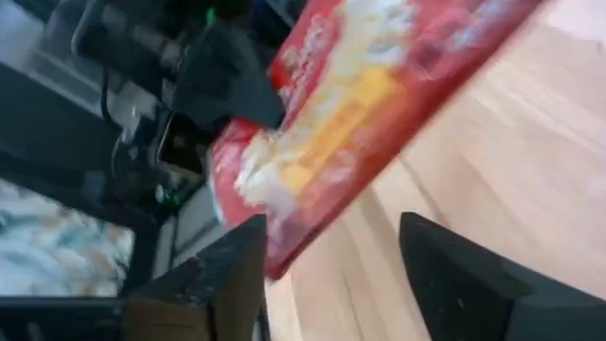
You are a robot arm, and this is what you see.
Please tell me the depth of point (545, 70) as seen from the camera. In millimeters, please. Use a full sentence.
Looking through the camera, point (545, 70) is about 314 millimeters away.
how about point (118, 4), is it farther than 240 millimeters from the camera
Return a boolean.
False
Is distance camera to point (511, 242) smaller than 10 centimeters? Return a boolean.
False
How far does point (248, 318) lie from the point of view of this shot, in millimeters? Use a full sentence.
Measured from the camera, point (248, 318) is 82 millimeters away.
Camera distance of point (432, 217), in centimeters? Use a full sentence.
The range from the camera to point (432, 217) is 32.4 centimeters.
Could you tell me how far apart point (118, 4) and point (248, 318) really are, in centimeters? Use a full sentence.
Point (118, 4) and point (248, 318) sit about 18.0 centimeters from each other.
